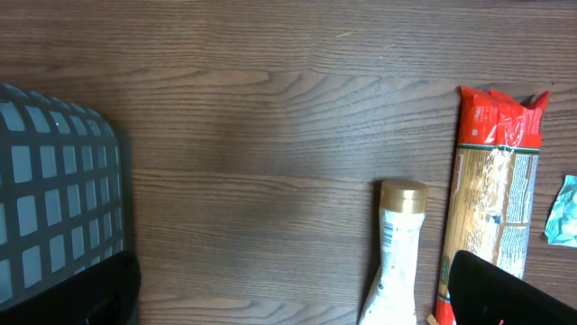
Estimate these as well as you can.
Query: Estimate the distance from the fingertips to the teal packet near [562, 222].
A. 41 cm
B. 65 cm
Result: A. 41 cm
